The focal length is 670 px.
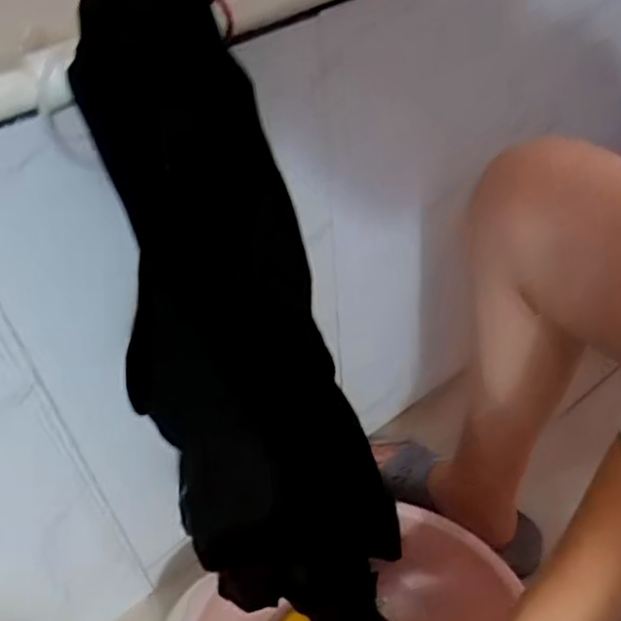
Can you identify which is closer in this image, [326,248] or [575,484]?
[326,248]

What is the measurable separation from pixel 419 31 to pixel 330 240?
0.221 meters

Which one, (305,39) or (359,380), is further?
(359,380)

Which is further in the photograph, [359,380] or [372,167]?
[359,380]

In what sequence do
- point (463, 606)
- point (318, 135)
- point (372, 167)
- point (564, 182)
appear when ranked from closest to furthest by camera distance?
point (564, 182)
point (318, 135)
point (372, 167)
point (463, 606)

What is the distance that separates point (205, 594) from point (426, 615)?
26.7cm

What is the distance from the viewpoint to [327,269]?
0.720 meters

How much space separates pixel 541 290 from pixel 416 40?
0.877 ft

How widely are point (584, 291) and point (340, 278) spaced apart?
261 millimetres

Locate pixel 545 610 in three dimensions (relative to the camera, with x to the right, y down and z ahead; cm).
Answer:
(16.3, 20.8, 46.2)

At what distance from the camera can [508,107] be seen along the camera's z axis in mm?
833

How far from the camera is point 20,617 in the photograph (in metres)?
0.709

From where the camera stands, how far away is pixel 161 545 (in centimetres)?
81.1

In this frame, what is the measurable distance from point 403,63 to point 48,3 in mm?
369

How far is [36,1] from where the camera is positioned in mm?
363

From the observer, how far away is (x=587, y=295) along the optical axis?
0.584 m

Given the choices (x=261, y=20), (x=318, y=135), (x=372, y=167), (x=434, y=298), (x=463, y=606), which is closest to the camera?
(x=261, y=20)

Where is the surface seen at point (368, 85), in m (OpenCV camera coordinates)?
(0.055, -0.211, 0.629)

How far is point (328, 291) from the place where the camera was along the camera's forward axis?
74.2cm

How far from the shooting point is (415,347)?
3.095 ft

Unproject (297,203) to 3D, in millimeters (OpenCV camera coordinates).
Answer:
(-13, -105, 662)

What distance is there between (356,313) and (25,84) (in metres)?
0.485

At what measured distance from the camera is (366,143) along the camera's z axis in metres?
0.680
